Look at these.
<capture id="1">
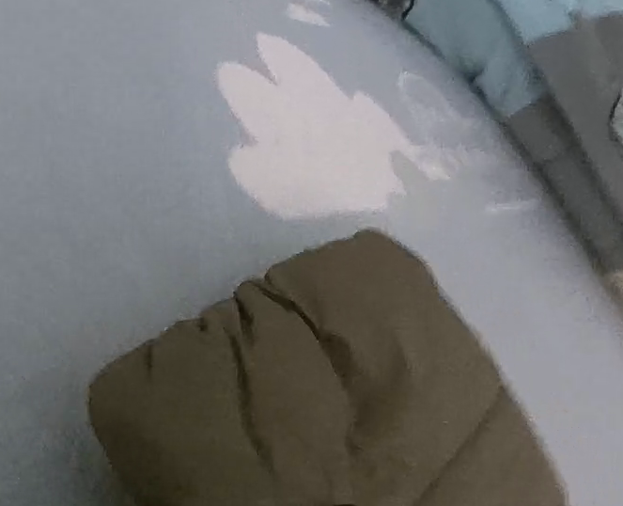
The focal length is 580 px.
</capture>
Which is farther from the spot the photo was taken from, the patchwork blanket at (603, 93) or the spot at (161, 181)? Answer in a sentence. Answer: Of the two, the patchwork blanket at (603, 93) and the spot at (161, 181), the farther is the patchwork blanket at (603, 93).
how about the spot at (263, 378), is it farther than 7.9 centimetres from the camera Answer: Yes.
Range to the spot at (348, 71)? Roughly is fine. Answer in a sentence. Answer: The depth of the spot at (348, 71) is 31 centimetres.
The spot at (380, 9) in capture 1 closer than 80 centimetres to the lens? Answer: Yes.
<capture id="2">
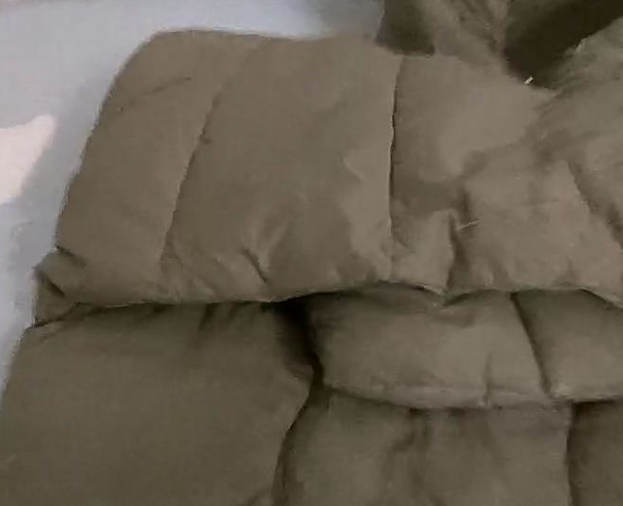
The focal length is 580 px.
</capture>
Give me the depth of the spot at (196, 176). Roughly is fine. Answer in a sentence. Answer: Along the camera's viewing axis, the spot at (196, 176) is 19 centimetres out.
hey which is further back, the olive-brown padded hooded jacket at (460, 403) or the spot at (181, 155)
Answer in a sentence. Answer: Ranking the olive-brown padded hooded jacket at (460, 403) and the spot at (181, 155) by depth, the farther comes out as the spot at (181, 155).
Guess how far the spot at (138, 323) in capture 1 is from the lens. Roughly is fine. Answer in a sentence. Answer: In camera coordinates, the spot at (138, 323) in capture 1 has a depth of 14 centimetres.
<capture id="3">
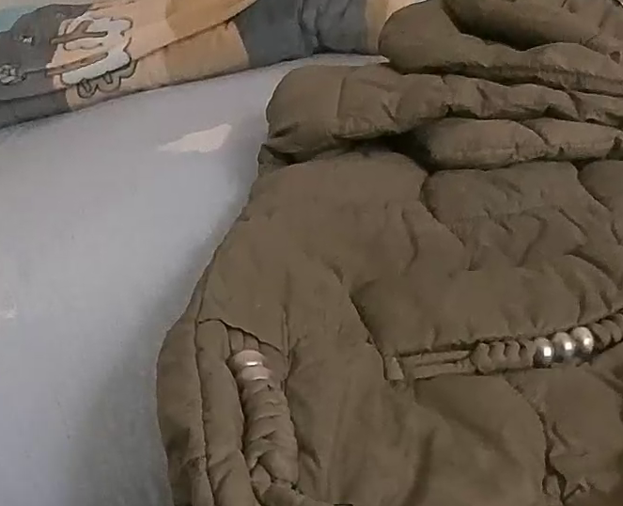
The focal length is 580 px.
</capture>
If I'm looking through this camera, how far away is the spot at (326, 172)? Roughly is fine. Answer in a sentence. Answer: The camera sees the spot at (326, 172) at a depth of 34 centimetres.
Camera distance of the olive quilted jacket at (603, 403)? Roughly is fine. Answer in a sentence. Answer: The image puts the olive quilted jacket at (603, 403) at a depth of 18 centimetres.
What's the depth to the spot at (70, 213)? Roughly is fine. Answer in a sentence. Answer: By my estimate, the spot at (70, 213) is 45 centimetres from the camera.
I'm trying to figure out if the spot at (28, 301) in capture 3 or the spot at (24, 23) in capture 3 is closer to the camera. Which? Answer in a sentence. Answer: The spot at (28, 301) in capture 3 and the spot at (24, 23) in capture 3 differ in depth, and the closer of them is the spot at (28, 301) in capture 3.
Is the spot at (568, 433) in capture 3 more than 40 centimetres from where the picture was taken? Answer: No.
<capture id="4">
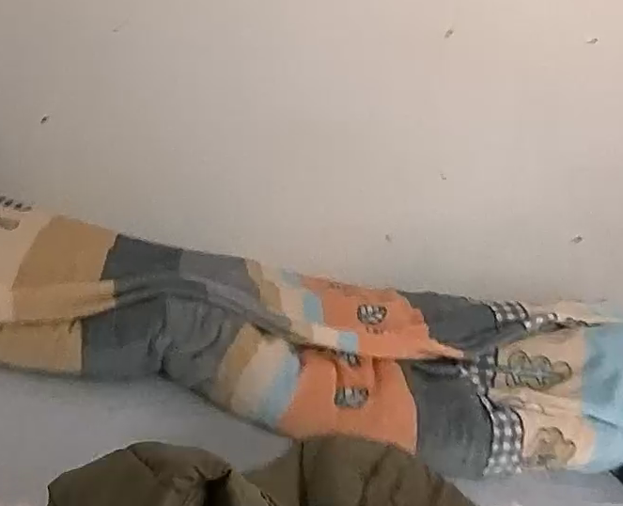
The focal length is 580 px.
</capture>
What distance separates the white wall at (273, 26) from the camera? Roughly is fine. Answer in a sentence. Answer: From the viewpoint of this photo, the white wall at (273, 26) is 107 centimetres away.
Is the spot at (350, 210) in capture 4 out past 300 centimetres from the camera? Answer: No.
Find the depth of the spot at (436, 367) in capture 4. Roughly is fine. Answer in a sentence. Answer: The camera sees the spot at (436, 367) in capture 4 at a depth of 84 centimetres.
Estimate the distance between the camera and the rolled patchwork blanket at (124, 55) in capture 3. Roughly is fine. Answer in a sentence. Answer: The depth of the rolled patchwork blanket at (124, 55) in capture 3 is 76 centimetres.
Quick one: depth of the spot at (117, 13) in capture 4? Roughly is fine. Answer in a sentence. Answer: The distance between the lens and the spot at (117, 13) in capture 4 is 102 centimetres.
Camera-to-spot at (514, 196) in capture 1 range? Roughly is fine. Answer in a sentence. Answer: The camera is separated from the spot at (514, 196) in capture 1 by 35 centimetres.
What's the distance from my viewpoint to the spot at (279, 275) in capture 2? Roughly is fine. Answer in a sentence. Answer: The spot at (279, 275) in capture 2 has a depth from the camera of 17 centimetres.
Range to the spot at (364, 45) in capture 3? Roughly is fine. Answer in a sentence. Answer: The distance from the camera to the spot at (364, 45) in capture 3 is 79 centimetres.
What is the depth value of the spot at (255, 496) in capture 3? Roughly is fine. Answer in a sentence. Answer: From where the picture was taken, the spot at (255, 496) in capture 3 is about 11 centimetres away.
